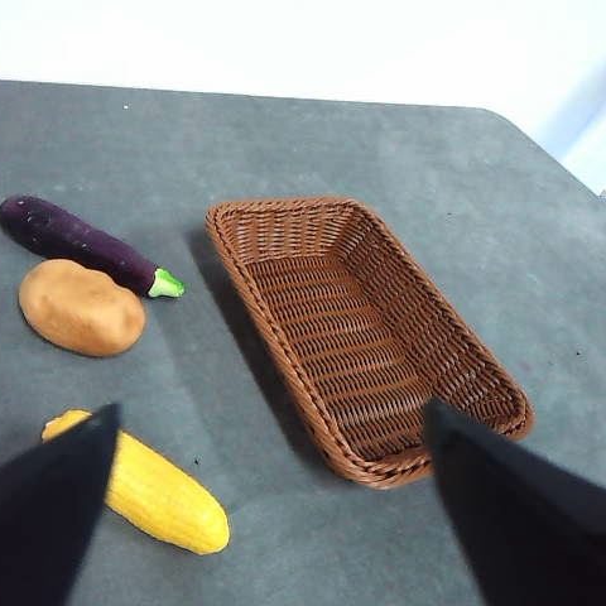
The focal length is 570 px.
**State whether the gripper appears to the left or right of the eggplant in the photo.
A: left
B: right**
B

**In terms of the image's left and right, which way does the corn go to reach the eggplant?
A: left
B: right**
A

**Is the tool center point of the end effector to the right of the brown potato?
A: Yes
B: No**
A

